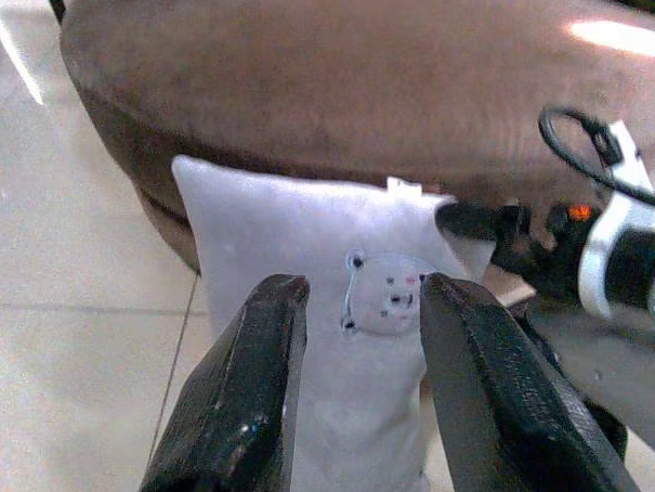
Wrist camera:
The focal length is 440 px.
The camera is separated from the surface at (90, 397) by 0.601 m.
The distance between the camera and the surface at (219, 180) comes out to 0.354 m.
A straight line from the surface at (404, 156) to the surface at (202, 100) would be 0.185 m long.
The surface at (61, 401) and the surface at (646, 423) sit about 0.657 m from each other.
